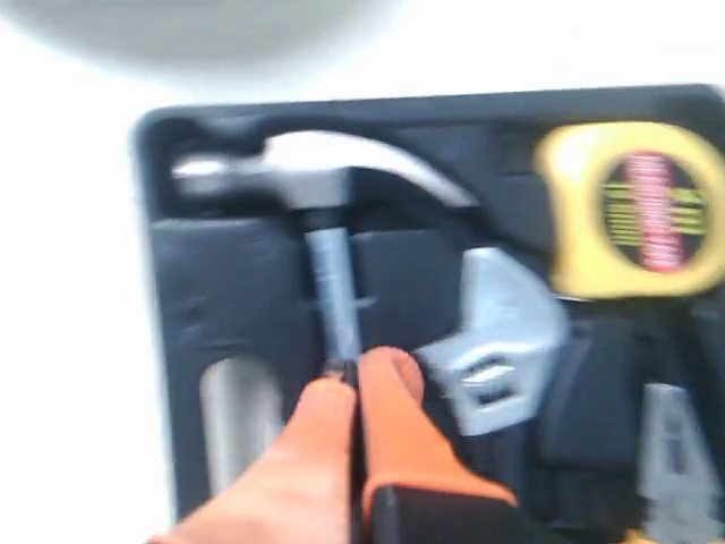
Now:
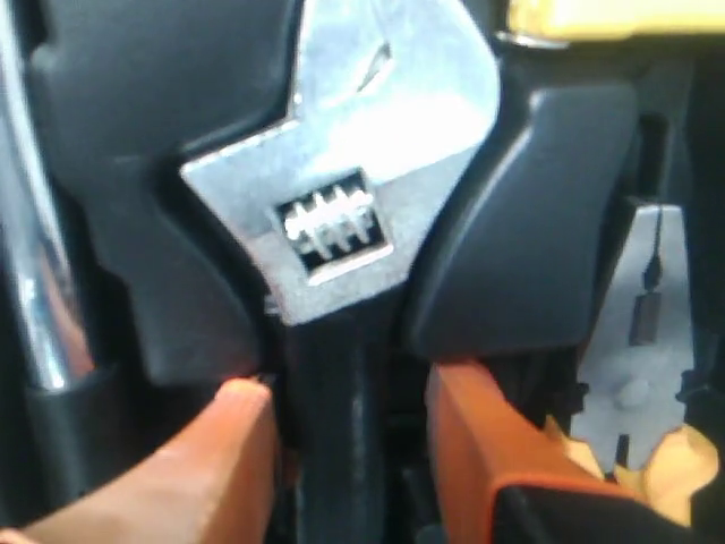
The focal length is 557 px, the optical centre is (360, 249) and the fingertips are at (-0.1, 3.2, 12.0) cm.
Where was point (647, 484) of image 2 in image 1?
out of view
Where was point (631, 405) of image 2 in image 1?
[682, 519]
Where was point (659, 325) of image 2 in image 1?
[687, 461]
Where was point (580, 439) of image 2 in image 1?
[652, 539]
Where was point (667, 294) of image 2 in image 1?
[687, 440]
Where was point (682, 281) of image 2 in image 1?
[695, 433]
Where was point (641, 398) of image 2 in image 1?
[687, 514]
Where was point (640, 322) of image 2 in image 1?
[673, 457]
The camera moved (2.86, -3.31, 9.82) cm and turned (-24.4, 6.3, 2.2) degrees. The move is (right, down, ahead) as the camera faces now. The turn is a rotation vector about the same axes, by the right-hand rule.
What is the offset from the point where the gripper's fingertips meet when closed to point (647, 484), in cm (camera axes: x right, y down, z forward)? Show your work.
Match in image 1: out of view, so can't triangulate
Depth ≈ 11.8 cm
Right of the camera = (x - centre x) · depth / focal length = (647 - 360) · 11.8 / 557 = 6.1 cm
Down from the camera = (y - centre y) · depth / focal length = (484 - 249) · 11.8 / 557 = 5.0 cm
Offset = (right, down, depth) - fingertips = (6.1, 5.0, 11.8) - (-0.1, 3.2, 12.0) = (6.2, 1.8, -0.2) cm
Is that point where the fingertips would close? no
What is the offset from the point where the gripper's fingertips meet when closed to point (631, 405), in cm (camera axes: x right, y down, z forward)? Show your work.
Match in image 1: (682, 519)
Lens distortion: small
Corrected for the turn = (682, 519) rotated by (24.4, -6.3, -2.2) degrees = (584, 247)
Parallax in y = 247 - 405 = -158 px
Pixels from centre = 247 - 249 = -2 px
Depth = (focal length · move down - pixels from centre · move ahead) / parallax = (557 · (-3.31) - (-2) · 9.82) / (-158) = (-1843.67 - (-19.64)) / (-158) = -1824.03 / (-158) = 11.5 cm
Right of the camera = (x - centre x) · depth / focal length = (631 - 360) · 11.5 / 557 = 5.6 cm
Down from the camera = (y - centre y) · depth / focal length = (405 - 249) · 11.5 / 557 = 3.2 cm
Offset = (right, down, depth) - fingertips = (5.6, 3.2, 11.5) - (-0.1, 3.2, 12.0) = (5.7, 0.0, -0.5) cm
Is that point where the fingertips would close? no
